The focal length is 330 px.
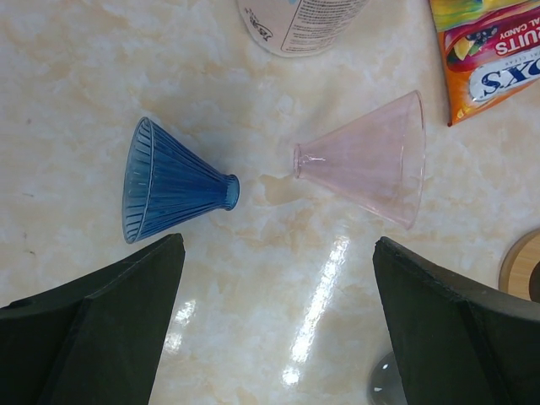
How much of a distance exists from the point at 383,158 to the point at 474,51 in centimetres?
12.1

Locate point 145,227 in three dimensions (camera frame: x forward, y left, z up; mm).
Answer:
(222, 87, -16)

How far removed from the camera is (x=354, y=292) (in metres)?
0.327

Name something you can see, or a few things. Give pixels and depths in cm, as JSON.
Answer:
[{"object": "pink translucent plastic cone", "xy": [371, 161], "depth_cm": 32.3}, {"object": "pale marbled tabletop", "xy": [85, 84], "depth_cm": 27.7}, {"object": "blue ribbed plastic cone", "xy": [170, 180], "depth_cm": 22.6}]

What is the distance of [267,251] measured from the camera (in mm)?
310

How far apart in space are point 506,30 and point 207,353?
0.391 meters

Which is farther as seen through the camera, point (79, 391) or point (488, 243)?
point (488, 243)

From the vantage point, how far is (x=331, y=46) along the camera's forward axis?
0.995 ft

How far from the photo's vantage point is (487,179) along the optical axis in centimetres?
34.7

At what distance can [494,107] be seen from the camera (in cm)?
34.5

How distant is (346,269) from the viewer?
0.324m

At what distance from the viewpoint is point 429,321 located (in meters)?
0.094

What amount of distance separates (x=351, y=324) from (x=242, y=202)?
163mm

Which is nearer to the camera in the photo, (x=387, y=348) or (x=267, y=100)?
(x=267, y=100)

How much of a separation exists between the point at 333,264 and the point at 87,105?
0.264m

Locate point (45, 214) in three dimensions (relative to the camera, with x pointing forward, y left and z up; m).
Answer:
(0.276, 0.194, -0.010)

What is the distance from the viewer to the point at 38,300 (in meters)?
0.078
